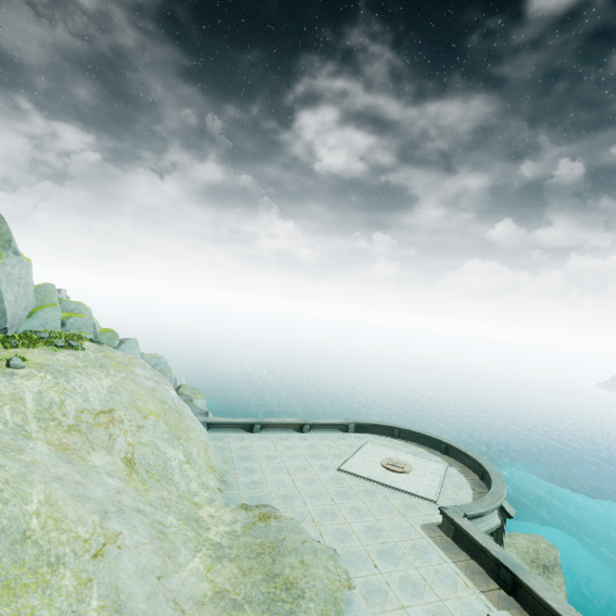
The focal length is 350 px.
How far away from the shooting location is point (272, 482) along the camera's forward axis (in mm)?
18658

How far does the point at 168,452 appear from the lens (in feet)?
55.0

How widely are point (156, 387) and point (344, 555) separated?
13025 millimetres

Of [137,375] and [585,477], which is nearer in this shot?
[137,375]

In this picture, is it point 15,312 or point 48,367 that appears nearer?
point 48,367

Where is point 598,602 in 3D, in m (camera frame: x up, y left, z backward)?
(-25.24, -24.96, -29.76)

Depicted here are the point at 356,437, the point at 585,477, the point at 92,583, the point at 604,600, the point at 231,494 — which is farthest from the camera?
the point at 585,477

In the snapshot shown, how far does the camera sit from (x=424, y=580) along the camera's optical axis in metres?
12.8

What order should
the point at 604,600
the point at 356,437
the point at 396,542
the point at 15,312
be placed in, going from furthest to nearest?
the point at 604,600, the point at 356,437, the point at 15,312, the point at 396,542

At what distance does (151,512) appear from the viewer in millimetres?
12630

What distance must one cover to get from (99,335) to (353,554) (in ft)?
73.2

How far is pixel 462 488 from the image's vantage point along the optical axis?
20.3 m

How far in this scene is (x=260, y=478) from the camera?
19.0 metres

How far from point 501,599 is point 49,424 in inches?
684

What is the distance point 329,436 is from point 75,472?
17730 mm

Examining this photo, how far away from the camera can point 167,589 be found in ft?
33.8

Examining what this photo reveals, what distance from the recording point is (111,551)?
10.1 meters

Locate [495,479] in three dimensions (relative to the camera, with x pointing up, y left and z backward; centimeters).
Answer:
(-981, -1081, -1985)

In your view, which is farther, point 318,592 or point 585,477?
point 585,477

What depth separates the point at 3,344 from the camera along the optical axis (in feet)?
56.1

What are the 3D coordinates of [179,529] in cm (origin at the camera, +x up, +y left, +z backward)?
(-775, 445, -1268)

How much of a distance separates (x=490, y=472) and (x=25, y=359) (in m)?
25.1

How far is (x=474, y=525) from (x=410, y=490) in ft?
14.4
